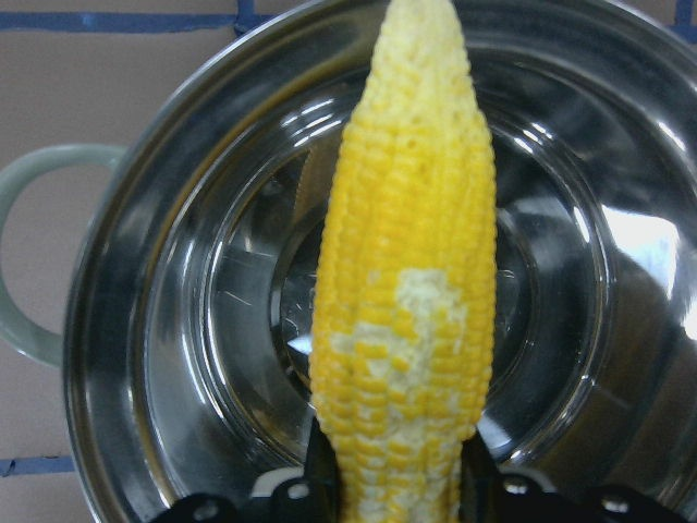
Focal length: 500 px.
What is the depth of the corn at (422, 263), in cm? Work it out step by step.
Physical size: about 4.5 cm
Edges: (321, 256), (494, 268)
Size in pixels = sqrt((494 - 321)^2 + (268 - 256)^2) = 173 px
Depth = focal length * physical size / size in pixels = 500 * 4.5 / 173 = 13.0 cm
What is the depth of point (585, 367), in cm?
24.8
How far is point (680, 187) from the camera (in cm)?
18.0
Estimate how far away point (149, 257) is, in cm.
15.7
